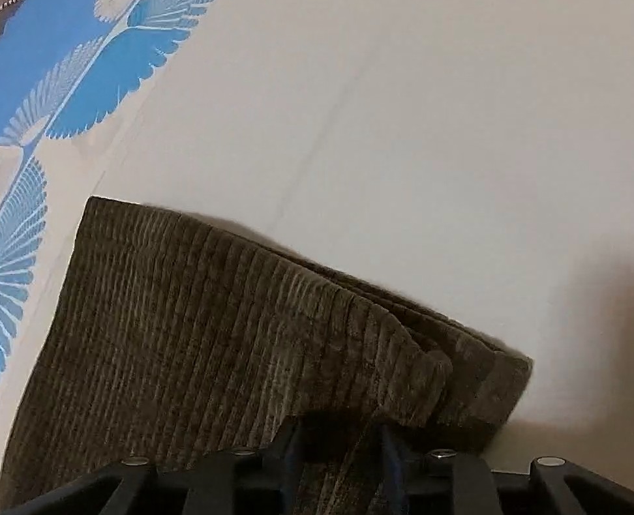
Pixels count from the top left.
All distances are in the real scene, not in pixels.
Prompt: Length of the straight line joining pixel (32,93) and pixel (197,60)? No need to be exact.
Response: I'd say 310 mm.

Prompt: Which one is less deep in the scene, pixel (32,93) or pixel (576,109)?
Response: I'd say pixel (576,109).

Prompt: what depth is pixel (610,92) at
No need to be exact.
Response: I'd say 169 mm.

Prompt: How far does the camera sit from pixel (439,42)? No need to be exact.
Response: It's 219 mm away.

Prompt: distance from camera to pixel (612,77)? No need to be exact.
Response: Roughly 170 mm.

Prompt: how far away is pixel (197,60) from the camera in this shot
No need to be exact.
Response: Around 317 mm.

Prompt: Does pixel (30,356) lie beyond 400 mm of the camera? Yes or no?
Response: no

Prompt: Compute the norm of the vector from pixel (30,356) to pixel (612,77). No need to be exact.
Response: Around 374 mm.

